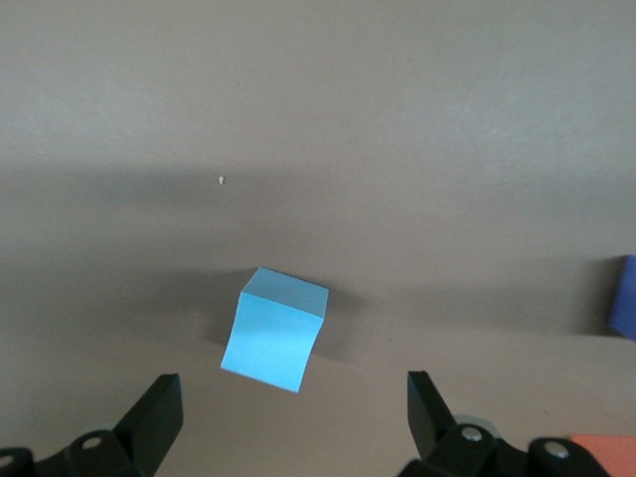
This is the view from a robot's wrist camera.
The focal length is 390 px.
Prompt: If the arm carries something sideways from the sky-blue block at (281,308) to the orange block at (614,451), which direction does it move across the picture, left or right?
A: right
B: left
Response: A: right

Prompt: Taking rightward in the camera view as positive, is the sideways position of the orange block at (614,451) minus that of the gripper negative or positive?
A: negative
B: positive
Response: B: positive

